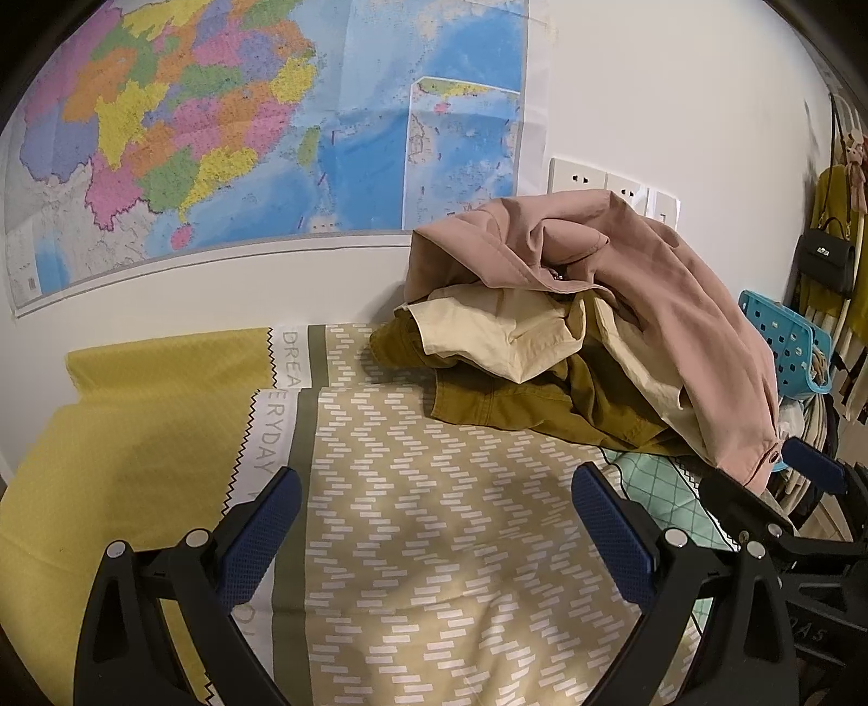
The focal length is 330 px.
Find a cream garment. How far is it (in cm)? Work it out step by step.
Location: (514, 334)
Edge pixels: (416, 303), (576, 351)
Apparent size = sqrt((576 - 416)**2 + (351 - 303)**2) = 167 px
Real size ~ 13.4 cm
Depth = focal length * real size / apparent size = 330 * 13.4 / 167 = 26.5 cm
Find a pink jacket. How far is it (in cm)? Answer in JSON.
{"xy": [568, 241], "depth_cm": 24.9}
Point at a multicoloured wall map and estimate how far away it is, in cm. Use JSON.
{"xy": [426, 84], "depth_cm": 27.3}
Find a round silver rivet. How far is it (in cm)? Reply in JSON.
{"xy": [676, 537], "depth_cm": 5.7}
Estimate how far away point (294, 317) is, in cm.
39.1
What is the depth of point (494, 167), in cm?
33.8
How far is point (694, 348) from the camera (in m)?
0.230
